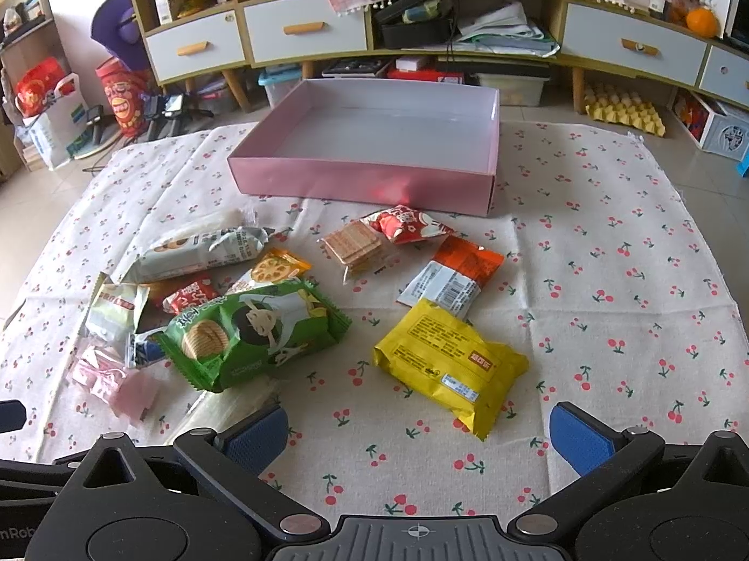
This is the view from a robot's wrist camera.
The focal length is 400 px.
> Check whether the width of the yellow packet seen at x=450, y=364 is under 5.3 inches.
yes
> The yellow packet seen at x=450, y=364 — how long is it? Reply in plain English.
A ruler laid along the yellow packet seen at x=450, y=364 would read about 3.3 inches.
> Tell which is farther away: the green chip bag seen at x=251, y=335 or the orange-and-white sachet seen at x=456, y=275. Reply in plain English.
Between the orange-and-white sachet seen at x=456, y=275 and the green chip bag seen at x=251, y=335, the one that lies farther from the camera is the orange-and-white sachet.
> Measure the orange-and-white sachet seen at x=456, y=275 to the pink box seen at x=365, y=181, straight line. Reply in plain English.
A string stretched from the orange-and-white sachet seen at x=456, y=275 to the pink box seen at x=365, y=181 would measure 4.8 inches.
